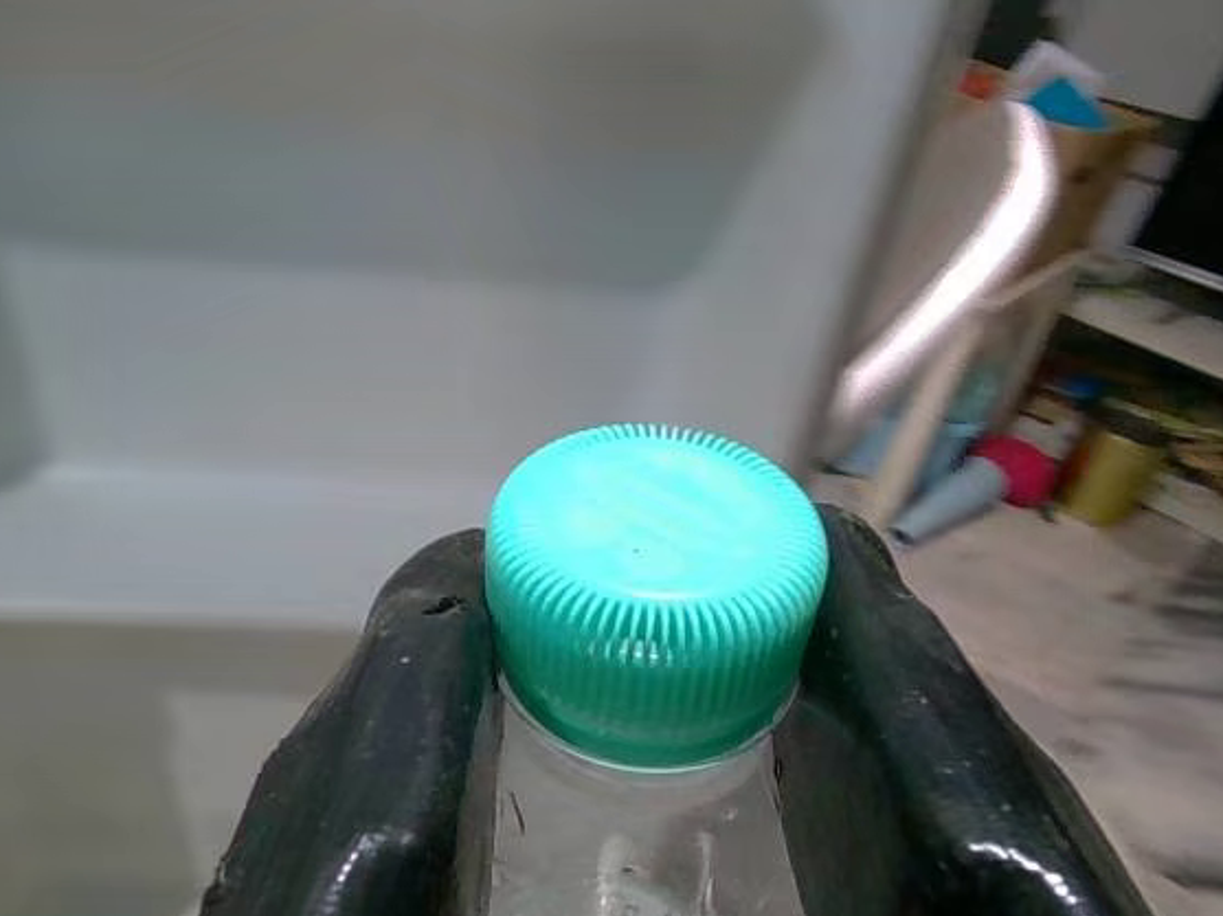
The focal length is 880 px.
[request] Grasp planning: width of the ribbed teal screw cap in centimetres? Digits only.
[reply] 2.8
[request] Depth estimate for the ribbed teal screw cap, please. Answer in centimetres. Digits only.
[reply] 7.6
